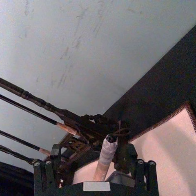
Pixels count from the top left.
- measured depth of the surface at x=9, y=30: 0.344 meters
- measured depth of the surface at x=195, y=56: 0.256 meters
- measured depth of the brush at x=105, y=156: 0.165 meters
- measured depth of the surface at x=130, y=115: 0.350 meters
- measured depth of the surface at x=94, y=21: 0.314 meters
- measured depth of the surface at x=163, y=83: 0.298 meters
